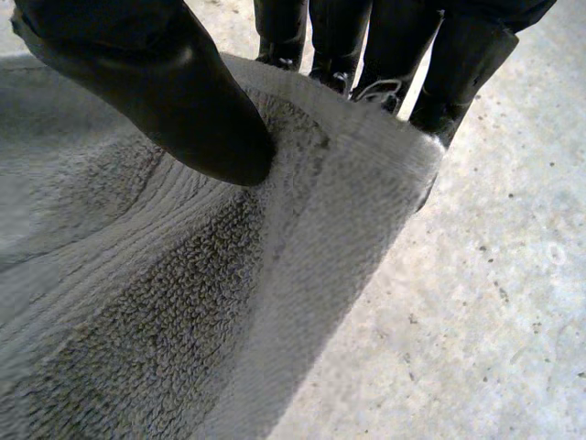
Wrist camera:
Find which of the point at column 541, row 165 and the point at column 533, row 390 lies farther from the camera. point at column 541, row 165
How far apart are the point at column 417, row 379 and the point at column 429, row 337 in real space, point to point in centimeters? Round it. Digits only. 7
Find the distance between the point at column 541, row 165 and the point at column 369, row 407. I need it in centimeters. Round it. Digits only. 61
